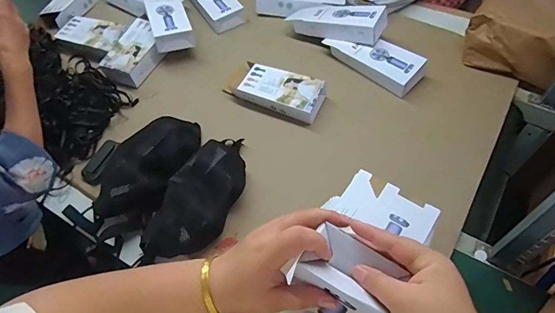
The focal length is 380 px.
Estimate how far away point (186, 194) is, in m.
0.73
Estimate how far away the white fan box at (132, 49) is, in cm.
100.5
